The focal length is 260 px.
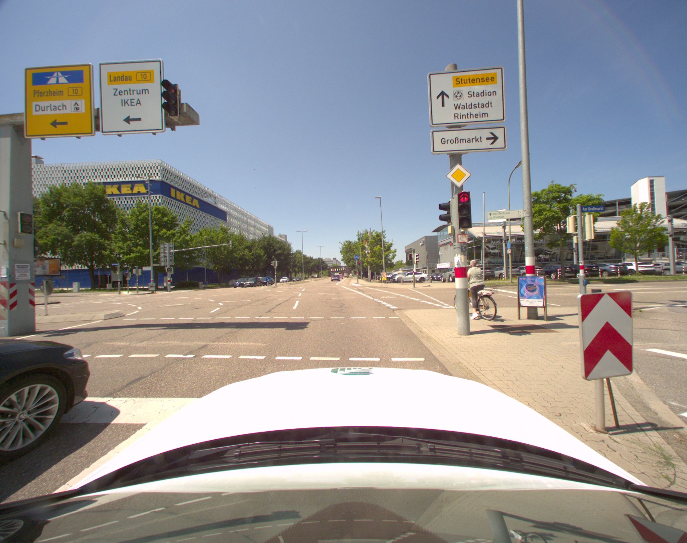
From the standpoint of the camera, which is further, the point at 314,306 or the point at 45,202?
the point at 45,202

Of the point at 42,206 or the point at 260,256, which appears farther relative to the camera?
the point at 260,256

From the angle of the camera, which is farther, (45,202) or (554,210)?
(45,202)

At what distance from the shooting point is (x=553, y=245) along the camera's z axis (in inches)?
864

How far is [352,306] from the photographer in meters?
11.2

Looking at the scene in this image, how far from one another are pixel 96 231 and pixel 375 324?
58.4m

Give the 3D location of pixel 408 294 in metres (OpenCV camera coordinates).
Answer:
(3.71, 1.50, 15.86)

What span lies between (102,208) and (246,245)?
1028 inches

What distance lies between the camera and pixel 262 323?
759cm

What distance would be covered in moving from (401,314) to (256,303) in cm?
768

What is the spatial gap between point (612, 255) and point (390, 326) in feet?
187

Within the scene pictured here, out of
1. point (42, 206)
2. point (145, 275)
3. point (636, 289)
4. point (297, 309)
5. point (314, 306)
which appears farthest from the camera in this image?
point (145, 275)

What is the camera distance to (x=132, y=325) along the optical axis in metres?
7.86

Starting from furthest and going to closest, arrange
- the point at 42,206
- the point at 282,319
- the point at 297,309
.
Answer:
1. the point at 42,206
2. the point at 297,309
3. the point at 282,319

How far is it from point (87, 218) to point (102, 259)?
8631mm

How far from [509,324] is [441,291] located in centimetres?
1072

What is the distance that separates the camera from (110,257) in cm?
4186

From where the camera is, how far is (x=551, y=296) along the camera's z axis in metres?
12.5

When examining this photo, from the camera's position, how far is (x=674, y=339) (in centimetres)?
510

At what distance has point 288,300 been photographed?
1448 cm

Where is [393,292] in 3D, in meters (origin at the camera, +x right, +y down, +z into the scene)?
(3.09, 1.51, 17.73)

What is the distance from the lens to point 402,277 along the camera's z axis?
106 feet

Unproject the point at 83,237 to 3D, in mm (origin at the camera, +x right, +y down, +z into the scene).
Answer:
(-42766, -5075, 41435)
